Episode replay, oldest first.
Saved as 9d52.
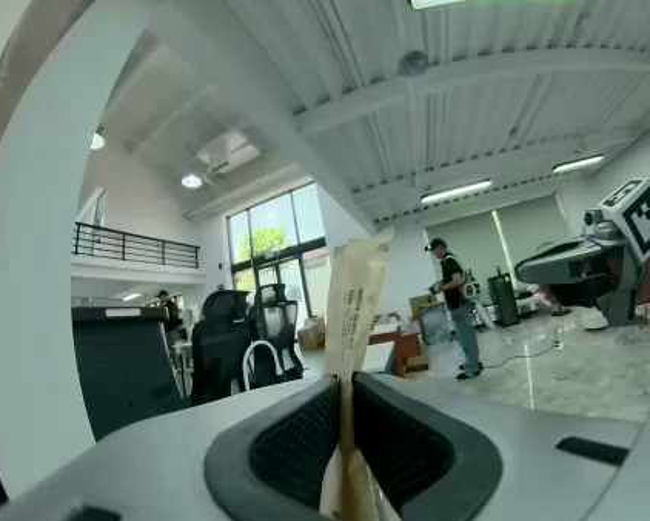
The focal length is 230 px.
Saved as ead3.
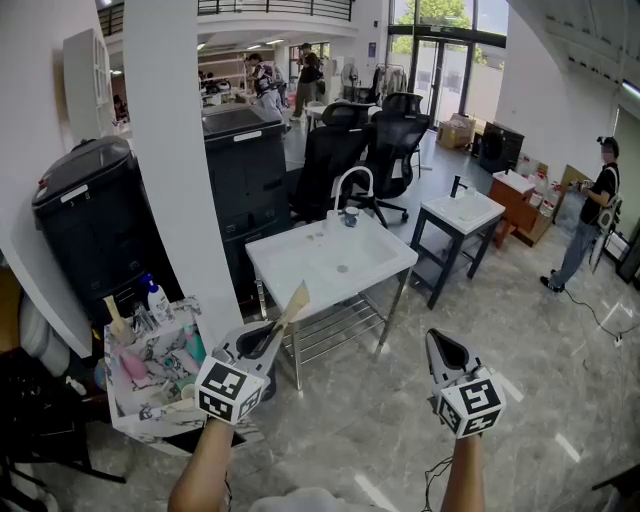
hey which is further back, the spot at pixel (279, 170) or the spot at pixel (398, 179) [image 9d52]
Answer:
That's the spot at pixel (279, 170).
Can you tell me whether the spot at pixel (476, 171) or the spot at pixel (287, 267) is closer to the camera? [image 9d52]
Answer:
I'd say the spot at pixel (476, 171).
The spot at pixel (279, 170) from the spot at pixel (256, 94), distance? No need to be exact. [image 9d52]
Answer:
approx 17 feet
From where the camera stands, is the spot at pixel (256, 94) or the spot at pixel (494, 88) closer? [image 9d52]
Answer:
The spot at pixel (256, 94) is in front.
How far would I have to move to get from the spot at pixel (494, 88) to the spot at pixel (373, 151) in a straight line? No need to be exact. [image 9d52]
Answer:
About 5 feet.
